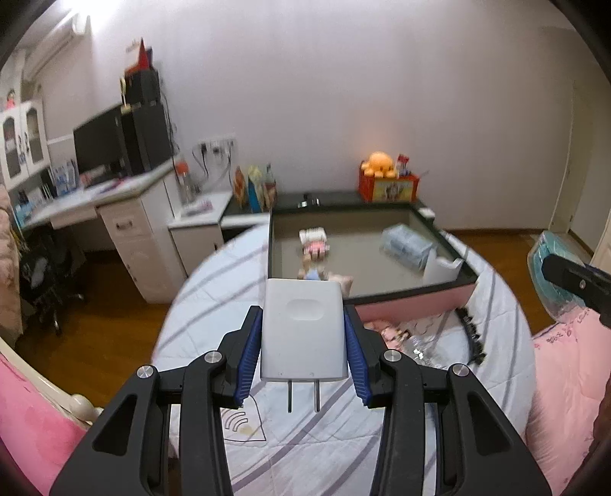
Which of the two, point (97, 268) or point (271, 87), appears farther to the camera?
point (97, 268)

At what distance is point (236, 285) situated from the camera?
33.9cm

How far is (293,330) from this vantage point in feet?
0.327

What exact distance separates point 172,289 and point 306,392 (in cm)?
121.0

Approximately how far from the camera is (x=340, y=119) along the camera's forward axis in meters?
1.192

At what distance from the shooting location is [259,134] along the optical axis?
48.30 inches

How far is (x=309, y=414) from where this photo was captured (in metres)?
0.186

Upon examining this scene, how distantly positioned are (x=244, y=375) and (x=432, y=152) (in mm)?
1685

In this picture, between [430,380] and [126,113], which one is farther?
[126,113]

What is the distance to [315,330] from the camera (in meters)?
0.100

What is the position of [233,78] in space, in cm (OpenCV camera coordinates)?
(-37.2, -96.6, 101.2)

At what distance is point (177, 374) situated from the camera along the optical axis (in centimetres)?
6.9

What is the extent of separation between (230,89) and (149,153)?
57.0 cm

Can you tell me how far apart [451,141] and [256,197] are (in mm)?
1358

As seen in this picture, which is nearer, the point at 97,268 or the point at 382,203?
the point at 382,203

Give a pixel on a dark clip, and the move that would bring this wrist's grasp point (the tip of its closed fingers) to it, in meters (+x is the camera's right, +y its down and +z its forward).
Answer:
(471, 332), offset (0.220, 0.070, 0.100)

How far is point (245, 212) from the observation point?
48.38 inches

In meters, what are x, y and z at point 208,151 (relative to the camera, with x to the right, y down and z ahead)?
(-0.549, -0.597, 1.246)
